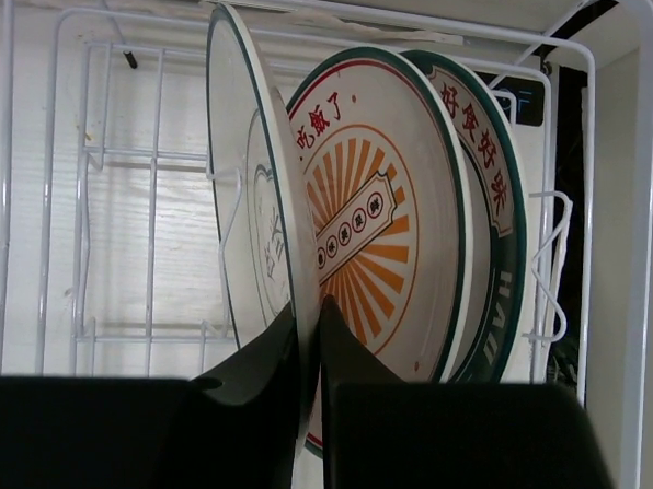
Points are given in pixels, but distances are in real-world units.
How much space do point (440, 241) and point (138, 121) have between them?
0.219 metres

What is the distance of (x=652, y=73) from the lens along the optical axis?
0.208 metres

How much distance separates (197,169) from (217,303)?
0.089 metres

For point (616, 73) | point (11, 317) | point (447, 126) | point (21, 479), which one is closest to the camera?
point (21, 479)

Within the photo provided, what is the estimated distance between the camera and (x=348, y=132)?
183 millimetres

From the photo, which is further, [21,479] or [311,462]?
[311,462]

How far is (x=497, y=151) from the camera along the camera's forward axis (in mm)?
136

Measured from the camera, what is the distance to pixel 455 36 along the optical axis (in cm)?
31.4

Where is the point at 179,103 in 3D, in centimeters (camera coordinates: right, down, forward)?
(-9.4, -9.0, 27.7)

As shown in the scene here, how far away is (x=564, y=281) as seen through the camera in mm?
326

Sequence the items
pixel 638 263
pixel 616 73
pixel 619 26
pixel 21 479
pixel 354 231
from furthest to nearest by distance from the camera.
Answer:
1. pixel 616 73
2. pixel 619 26
3. pixel 638 263
4. pixel 354 231
5. pixel 21 479

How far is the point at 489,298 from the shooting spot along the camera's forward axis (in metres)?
0.139

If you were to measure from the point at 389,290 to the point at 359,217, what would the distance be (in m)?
0.035

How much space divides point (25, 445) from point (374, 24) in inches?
12.76

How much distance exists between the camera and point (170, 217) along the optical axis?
0.277 metres

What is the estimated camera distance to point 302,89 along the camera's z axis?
21.2cm

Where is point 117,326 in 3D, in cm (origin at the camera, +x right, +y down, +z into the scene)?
(-13.3, 5.3, 27.2)

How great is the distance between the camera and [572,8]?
0.935 feet

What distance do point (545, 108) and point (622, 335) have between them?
18.2 centimetres

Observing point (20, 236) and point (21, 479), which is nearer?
point (21, 479)

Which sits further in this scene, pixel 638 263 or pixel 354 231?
pixel 638 263

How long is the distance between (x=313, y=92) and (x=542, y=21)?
0.208 meters

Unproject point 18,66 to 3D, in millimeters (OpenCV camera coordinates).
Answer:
(-188, -109, 264)
